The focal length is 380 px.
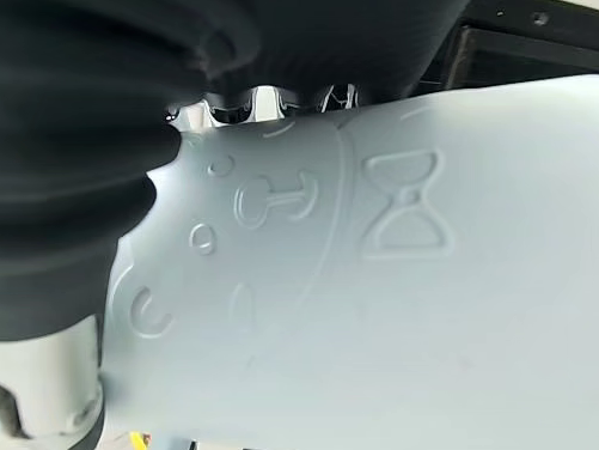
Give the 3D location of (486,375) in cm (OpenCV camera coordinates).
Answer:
(3.3, 2.7, 7.0)

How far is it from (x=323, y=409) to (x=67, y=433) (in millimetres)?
54

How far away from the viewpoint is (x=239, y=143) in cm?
8.9

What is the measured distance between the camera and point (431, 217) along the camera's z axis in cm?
7.4

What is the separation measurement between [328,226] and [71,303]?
0.164 feet

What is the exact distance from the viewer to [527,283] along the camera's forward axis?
0.070 m

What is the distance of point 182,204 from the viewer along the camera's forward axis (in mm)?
85

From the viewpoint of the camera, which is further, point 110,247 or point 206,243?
point 206,243

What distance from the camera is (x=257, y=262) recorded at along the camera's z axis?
0.256 feet

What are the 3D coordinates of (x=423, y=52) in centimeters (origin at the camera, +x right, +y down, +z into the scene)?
(2.4, -3.3, 7.7)

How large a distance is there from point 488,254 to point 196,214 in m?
0.059

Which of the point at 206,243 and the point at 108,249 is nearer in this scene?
the point at 108,249

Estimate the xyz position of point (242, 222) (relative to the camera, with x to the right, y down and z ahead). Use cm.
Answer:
(-1.3, -0.1, 8.2)

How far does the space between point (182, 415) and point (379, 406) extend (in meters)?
0.043

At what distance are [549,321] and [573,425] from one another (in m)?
0.019

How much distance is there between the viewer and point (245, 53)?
6.6 cm

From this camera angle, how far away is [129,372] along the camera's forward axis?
0.080 meters

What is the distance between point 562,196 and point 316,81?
0.051 m

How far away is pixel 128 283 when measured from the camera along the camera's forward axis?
0.270ft

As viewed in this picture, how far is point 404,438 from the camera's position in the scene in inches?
2.89
